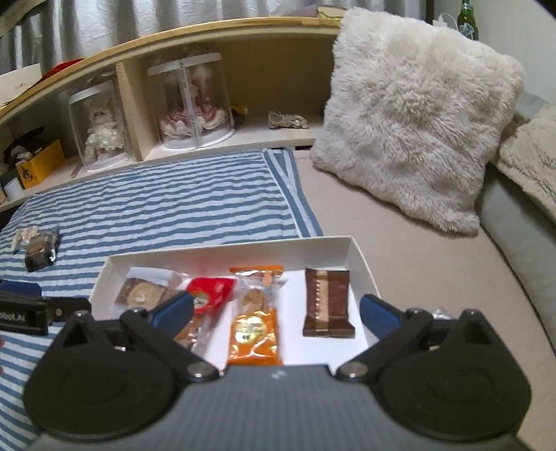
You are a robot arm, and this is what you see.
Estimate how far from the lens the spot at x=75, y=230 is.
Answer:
37.6 centimeters
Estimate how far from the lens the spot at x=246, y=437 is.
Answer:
3.7 centimeters
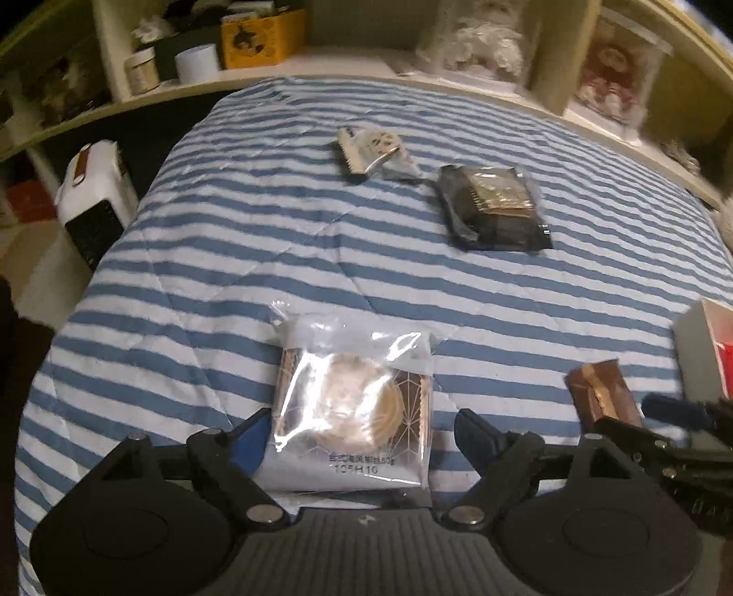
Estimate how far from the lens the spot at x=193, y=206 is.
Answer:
21.2 centimeters
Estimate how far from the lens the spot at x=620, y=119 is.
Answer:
34.9 centimeters
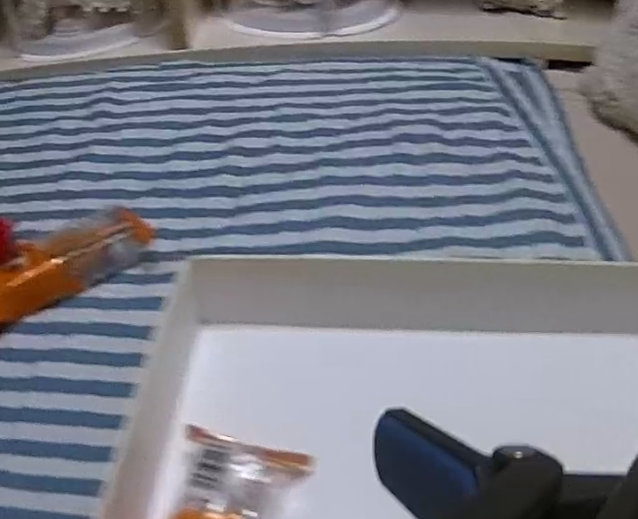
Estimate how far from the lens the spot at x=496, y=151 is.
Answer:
49.0 centimeters
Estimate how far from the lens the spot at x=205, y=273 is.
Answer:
36.4 centimeters
